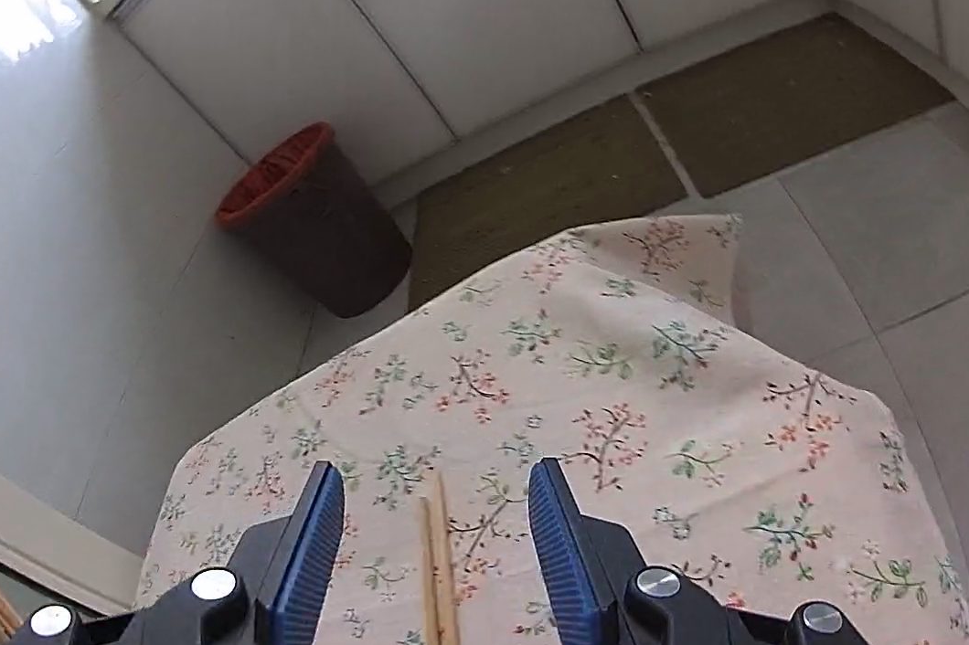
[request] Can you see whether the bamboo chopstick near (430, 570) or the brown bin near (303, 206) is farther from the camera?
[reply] the brown bin
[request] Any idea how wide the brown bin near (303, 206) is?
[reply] 8.4 in
